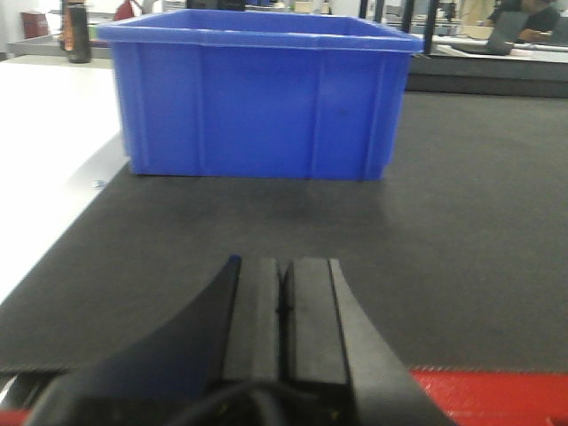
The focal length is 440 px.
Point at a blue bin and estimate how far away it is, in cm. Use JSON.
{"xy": [258, 98], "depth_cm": 49.2}
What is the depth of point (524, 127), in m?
0.825
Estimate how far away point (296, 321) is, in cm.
9.1
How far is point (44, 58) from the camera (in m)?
1.316
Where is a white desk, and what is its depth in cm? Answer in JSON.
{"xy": [44, 151], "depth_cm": 63.7}
